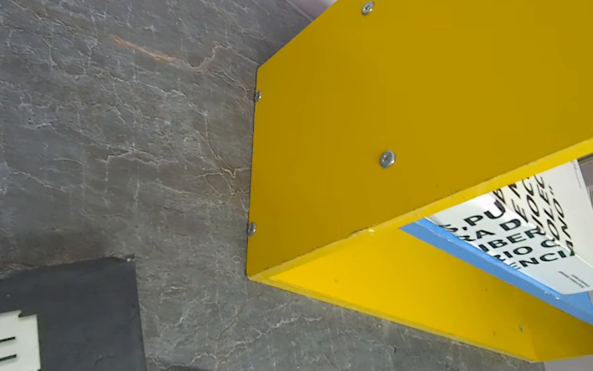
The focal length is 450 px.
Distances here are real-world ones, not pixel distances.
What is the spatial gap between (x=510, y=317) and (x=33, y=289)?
59.1 cm

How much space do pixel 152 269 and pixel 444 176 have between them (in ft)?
0.625

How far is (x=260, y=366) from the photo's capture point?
12.86 inches

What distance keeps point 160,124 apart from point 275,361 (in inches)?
7.39

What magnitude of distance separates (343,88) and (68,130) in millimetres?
191

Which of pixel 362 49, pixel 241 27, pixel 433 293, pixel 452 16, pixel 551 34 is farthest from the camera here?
pixel 433 293

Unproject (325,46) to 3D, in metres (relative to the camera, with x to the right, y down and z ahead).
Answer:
(0.024, -0.108, 0.364)

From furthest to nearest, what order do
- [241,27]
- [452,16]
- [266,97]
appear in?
[241,27] > [266,97] > [452,16]

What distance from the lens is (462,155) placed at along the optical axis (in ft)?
0.774

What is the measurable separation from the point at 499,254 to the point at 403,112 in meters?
0.124

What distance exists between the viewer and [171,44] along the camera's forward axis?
14.70 inches

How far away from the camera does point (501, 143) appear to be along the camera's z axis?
0.222 metres

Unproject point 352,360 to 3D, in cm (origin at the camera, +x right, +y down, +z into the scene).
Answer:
(4.8, 14.1, 39.6)

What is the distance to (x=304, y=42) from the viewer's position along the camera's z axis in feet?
1.278

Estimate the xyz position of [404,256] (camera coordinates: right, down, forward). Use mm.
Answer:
(116, 70, 487)

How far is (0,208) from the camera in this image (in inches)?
9.62

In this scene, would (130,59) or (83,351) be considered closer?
(83,351)

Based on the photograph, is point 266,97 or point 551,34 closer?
point 551,34

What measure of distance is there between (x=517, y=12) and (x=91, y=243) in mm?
274

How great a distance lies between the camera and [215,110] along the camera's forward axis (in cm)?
38.3

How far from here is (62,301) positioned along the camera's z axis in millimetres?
230

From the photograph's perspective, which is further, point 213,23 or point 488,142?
point 213,23

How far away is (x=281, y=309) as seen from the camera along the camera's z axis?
0.359 m
